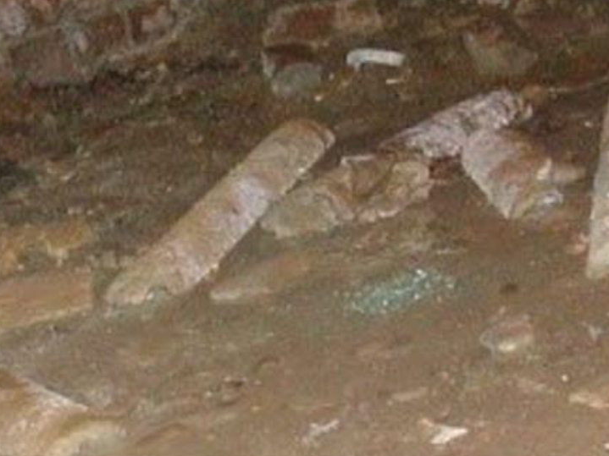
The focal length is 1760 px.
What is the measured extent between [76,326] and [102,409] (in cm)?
35

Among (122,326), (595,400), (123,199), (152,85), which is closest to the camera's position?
(595,400)

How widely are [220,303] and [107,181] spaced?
74 centimetres

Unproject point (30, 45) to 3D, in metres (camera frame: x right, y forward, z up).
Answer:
(-0.71, 4.50, 0.47)

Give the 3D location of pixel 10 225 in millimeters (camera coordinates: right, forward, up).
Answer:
(-598, 3549, 5)

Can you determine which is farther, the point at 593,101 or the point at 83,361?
the point at 593,101

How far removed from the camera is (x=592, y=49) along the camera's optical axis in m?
4.14

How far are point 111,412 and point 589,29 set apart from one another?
1931mm

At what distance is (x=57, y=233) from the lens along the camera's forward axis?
135 inches

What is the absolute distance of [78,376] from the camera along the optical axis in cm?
290

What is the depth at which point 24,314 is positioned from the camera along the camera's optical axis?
313cm

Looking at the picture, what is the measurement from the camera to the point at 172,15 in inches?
188

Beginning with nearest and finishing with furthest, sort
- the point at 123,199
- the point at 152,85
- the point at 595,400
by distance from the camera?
1. the point at 595,400
2. the point at 123,199
3. the point at 152,85

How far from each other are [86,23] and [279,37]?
52cm

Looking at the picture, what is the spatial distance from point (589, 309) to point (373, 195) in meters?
0.72

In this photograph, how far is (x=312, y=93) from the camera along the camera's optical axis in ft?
13.7

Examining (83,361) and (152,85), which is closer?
(83,361)

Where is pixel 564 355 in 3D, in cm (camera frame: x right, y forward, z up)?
(39, 271, -19)

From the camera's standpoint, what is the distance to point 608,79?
154 inches

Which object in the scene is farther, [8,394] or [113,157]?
[113,157]

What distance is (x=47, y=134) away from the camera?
4.16 metres

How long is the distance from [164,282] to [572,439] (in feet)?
3.14

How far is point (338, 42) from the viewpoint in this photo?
4.44 metres
